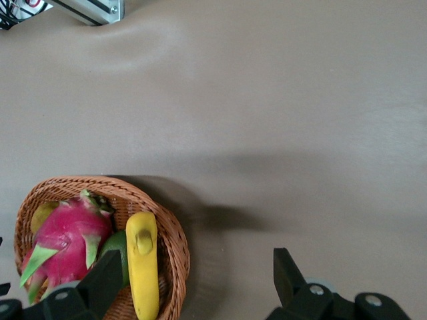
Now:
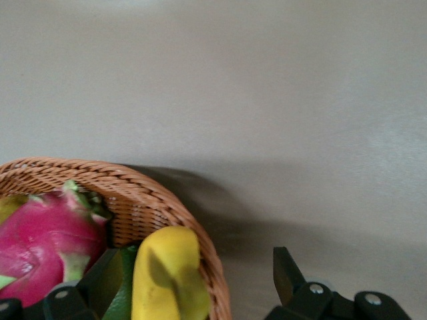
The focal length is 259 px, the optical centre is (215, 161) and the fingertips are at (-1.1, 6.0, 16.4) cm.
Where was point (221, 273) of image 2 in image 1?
[174, 237]
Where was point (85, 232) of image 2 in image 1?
[97, 222]
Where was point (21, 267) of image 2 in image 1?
[61, 244]
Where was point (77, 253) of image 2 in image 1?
[92, 235]
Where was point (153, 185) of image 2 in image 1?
[133, 189]
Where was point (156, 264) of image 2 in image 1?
[133, 233]
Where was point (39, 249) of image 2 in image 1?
[69, 233]
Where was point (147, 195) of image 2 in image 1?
[131, 195]
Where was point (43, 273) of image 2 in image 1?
[74, 247]
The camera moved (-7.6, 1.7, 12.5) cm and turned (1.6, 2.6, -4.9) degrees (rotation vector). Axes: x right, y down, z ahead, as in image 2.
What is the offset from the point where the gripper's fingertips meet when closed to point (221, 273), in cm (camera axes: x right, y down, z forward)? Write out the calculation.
In image 1: (174, 237)
Lens distortion: small
Without the rotation = (174, 237) rotated by (-1.6, -2.6, 4.9) degrees = (155, 241)
Disparity in x = 155 - 221 = -66 px
Pixels from centre = 155 - 215 = -60 px
Depth = (focal length × move right - pixels from centre × move ahead) / disparity = (259 × (-7.6) - (-60) × 12.5) / (-66) = (-1968.4 - (-750)) / (-66) = -1218.4 / (-66) = 18.5 cm
Right of the camera = (x - centre x) × depth / focal length = (221 - 215) × 18.5 / 259 = 0.4 cm
Down from the camera = (y - centre y) × depth / focal length = (273 - 161) × 18.5 / 259 = 8.0 cm
Offset = (right, down, depth) - fingertips = (0.4, 8.0, 18.5) - (-1.1, 6.0, 16.4) = (1.5, 2.0, 2.1) cm
Between the fingers? no
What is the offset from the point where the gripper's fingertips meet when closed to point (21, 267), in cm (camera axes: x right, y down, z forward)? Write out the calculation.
In image 1: (61, 244)
Lens distortion: small
Without the rotation = (61, 244) rotated by (-1.6, -2.6, 4.9) degrees = (36, 240)
Disparity in y = 240 - 267 = -27 px
Pixels from centre = 240 - 161 = 79 px
Depth = (focal length × move down - pixels from centre × move ahead) / disparity = (259 × 1.7 - 79 × 12.5) / (-27) = (440.3 - 987.5) / (-27) = -547.2 / (-27) = 20.3 cm
Right of the camera ≈ -15.4 cm
Down from the camera ≈ 8.4 cm
Offset = (right, down, depth) - fingertips = (-15.4, 8.4, 20.3) - (-1.1, 6.0, 16.4) = (-14.3, 2.4, 3.9) cm
Between the fingers? no
